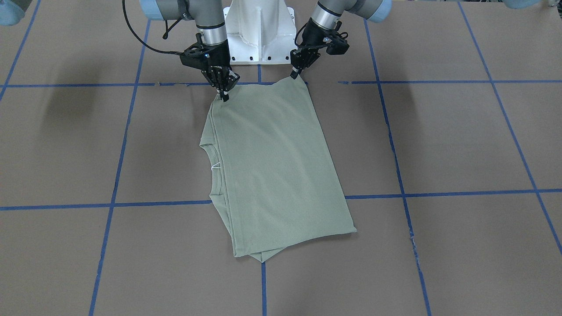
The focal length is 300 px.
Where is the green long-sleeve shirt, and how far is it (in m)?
(281, 188), 0.842 m
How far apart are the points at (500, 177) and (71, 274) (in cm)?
118.1
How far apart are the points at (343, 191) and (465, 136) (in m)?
0.443
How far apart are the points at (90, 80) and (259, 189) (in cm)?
66.2
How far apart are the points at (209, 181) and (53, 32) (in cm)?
80.5
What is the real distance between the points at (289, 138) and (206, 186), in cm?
27.6
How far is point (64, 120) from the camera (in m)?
0.915
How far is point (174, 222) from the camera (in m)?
0.798
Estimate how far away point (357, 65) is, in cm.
105.8
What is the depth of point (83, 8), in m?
1.101
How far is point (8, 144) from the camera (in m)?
0.865
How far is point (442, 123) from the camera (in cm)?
96.8
